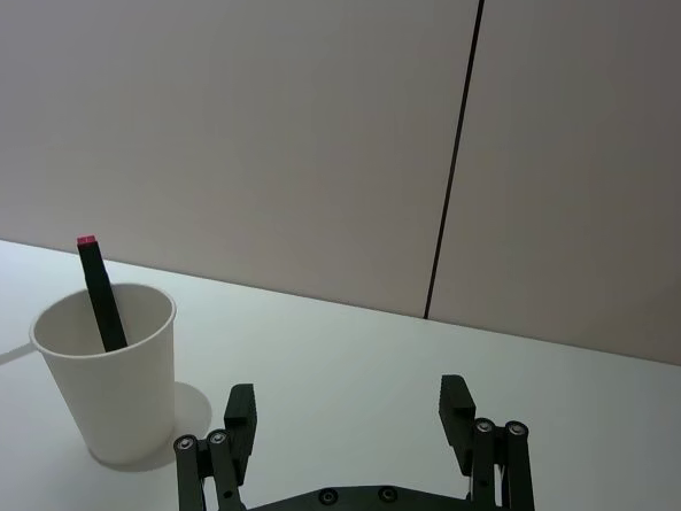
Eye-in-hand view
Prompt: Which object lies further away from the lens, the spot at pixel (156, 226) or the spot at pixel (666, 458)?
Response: the spot at pixel (156, 226)

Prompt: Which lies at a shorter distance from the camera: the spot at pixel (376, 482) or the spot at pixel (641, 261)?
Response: the spot at pixel (376, 482)

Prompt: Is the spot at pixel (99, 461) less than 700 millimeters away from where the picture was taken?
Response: yep

